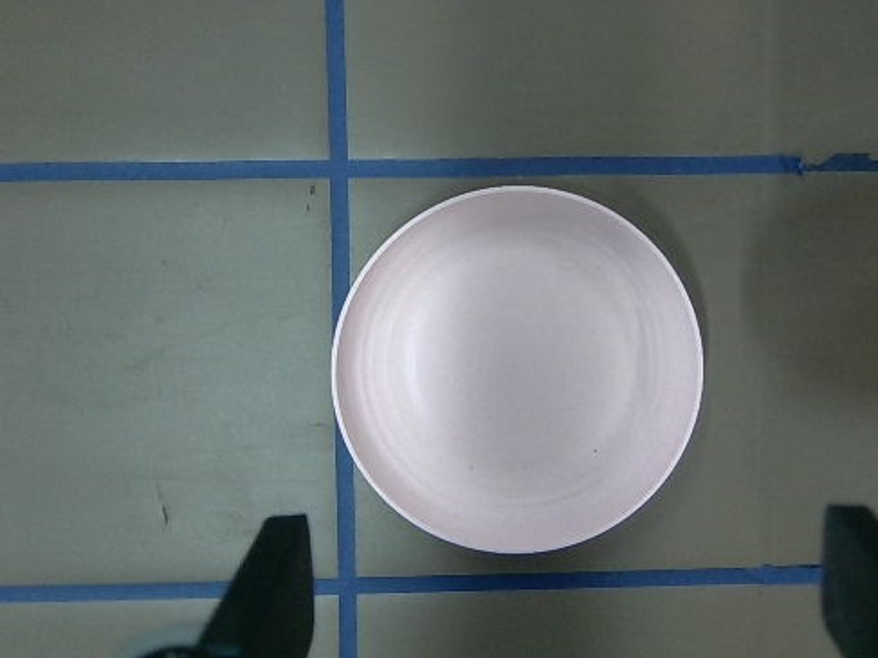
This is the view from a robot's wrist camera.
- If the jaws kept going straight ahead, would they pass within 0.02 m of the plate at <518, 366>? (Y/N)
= N
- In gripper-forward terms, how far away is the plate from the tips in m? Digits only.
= 0.308
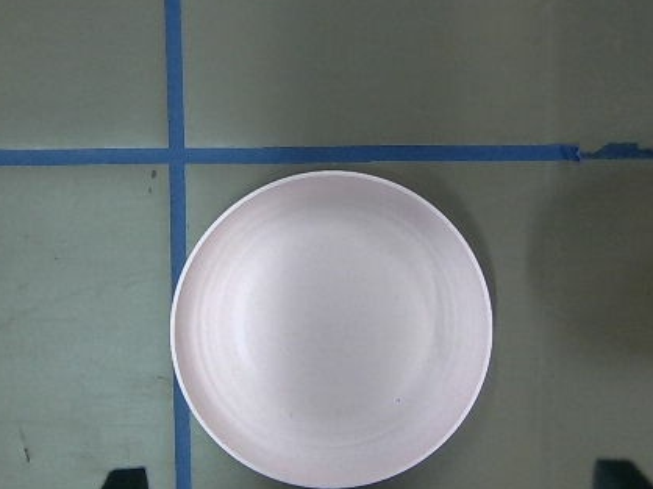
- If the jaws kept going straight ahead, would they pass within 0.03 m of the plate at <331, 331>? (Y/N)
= N
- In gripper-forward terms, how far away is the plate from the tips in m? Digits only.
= 0.309
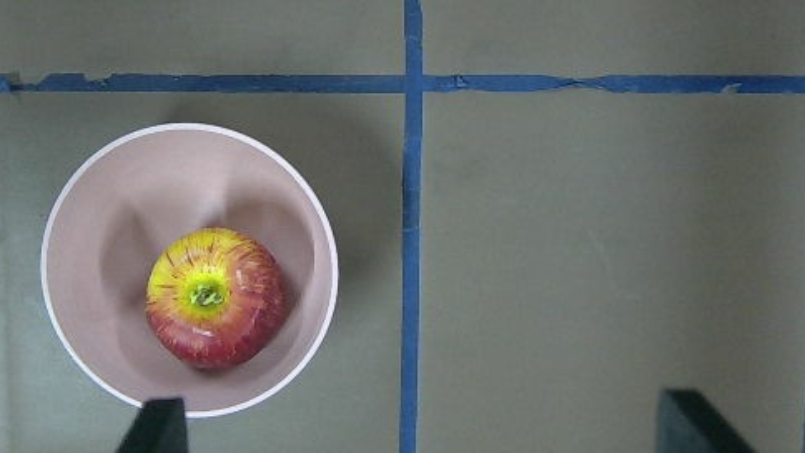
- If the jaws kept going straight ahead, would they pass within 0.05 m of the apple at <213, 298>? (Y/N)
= N
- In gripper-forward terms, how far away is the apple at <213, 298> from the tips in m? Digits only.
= 0.224
